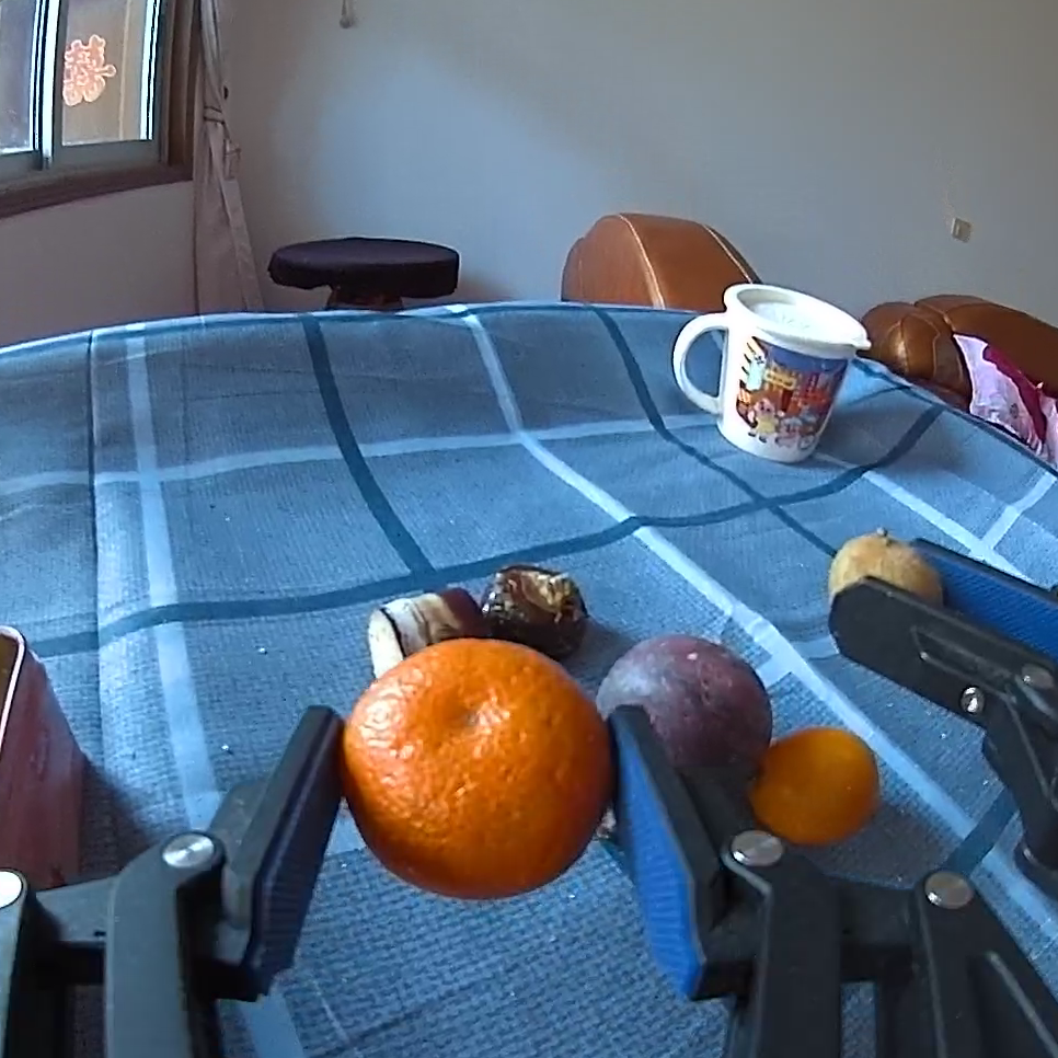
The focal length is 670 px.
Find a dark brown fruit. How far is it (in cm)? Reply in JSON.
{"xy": [531, 605], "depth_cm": 22.9}
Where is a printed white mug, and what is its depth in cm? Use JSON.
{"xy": [786, 343], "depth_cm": 35.6}
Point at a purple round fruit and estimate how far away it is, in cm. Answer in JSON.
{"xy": [708, 703], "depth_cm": 16.1}
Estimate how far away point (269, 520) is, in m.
0.291
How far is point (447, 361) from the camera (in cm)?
39.0
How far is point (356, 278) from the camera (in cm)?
187.6
